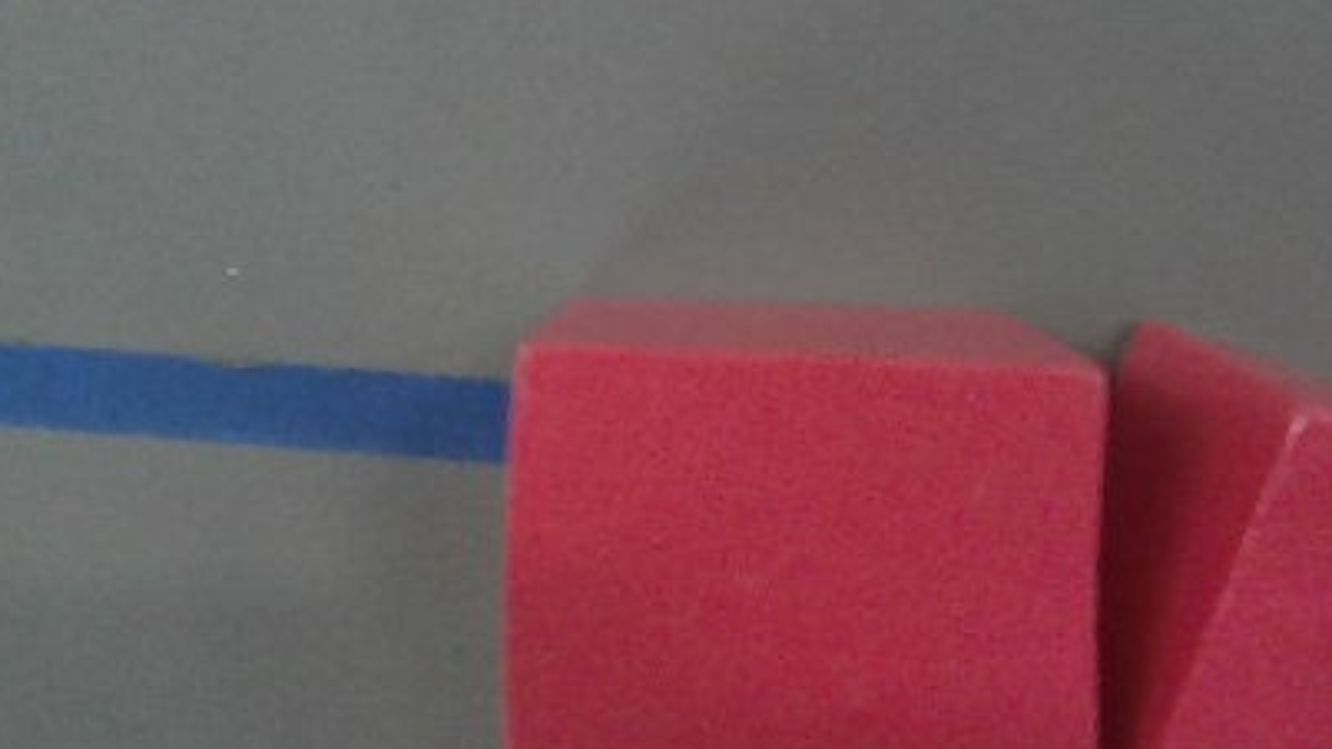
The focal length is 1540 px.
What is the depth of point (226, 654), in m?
0.184
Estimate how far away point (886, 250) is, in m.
0.179
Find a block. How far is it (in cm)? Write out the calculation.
Location: (800, 704)
Edges: (509, 616), (1092, 634)
Size in the image = √((1092 − 509)² + (634 − 616)²) = 583 px
Physical size ≈ 5.0 cm
Depth = focal length × physical size / size in the image = 1540 × 5.0 / 583 = 13.2 cm
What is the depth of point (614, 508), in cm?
13.1
